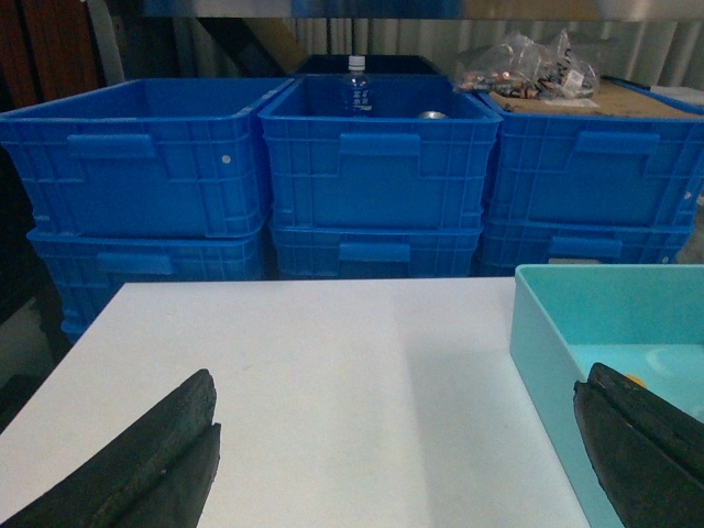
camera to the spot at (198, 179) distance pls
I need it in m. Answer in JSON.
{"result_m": 0.560}
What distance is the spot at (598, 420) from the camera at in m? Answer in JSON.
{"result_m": 0.096}
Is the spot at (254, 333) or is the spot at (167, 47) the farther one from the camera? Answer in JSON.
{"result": "spot at (167, 47)"}
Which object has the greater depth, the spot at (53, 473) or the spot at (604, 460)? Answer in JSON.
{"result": "spot at (53, 473)"}
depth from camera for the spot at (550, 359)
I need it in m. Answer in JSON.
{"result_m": 0.368}
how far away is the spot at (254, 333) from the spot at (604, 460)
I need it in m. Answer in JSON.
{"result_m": 0.458}
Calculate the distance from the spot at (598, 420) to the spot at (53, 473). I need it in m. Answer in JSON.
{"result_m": 0.420}
